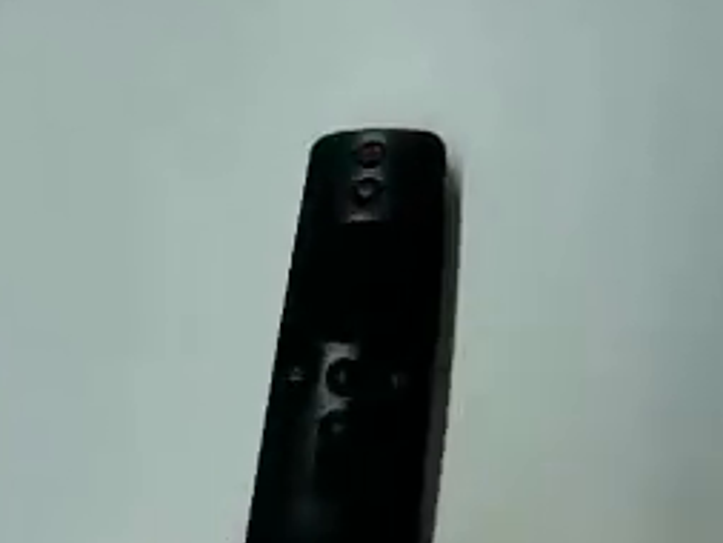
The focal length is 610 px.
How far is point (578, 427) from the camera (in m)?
0.129
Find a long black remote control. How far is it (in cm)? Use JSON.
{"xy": [338, 535], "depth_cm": 11.6}
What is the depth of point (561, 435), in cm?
12.9
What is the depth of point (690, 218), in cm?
13.7
